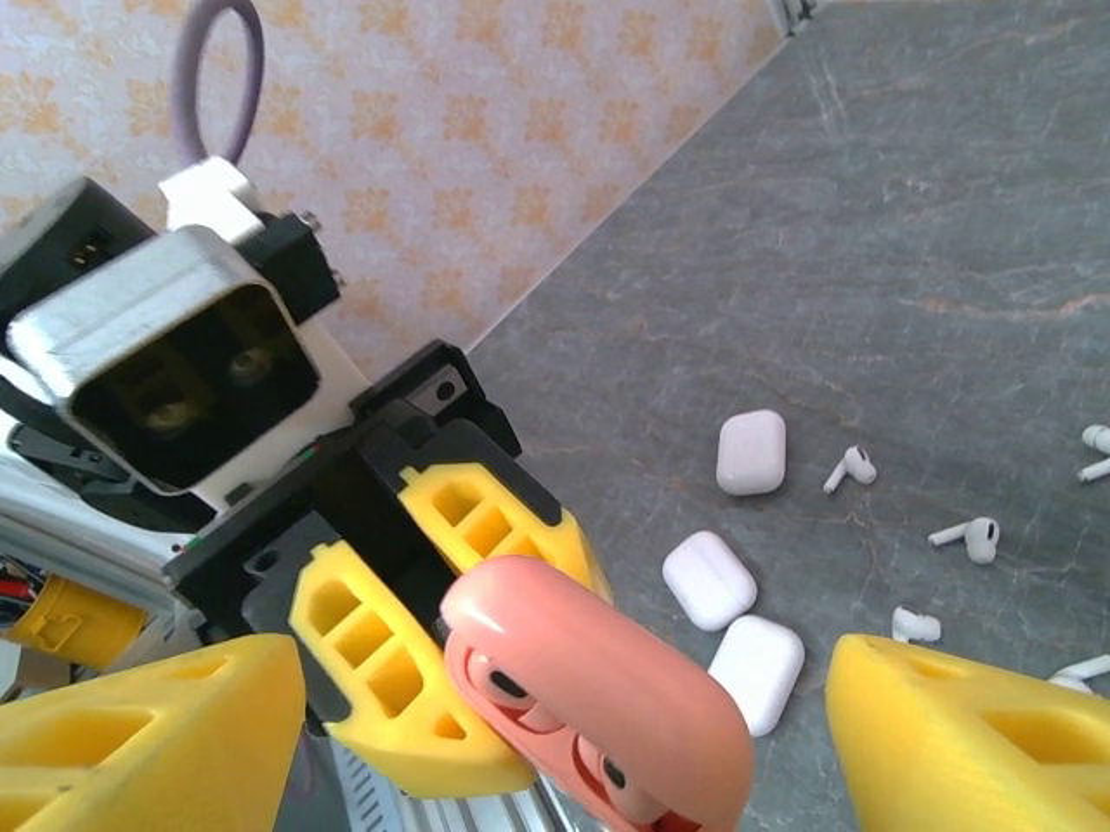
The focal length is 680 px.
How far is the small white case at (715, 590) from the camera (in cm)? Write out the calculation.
True size ≈ 5.7 cm
Opposite edges: (680, 543), (736, 618)
Size in pixels = sqrt((736 - 680)^2 + (618 - 543)^2) = 94 px
Distance = focal length * true size / size in pixels = 680 * 5.7 / 94 = 41.2 cm
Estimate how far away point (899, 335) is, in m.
0.452
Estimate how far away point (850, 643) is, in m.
0.088
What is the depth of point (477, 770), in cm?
12.7
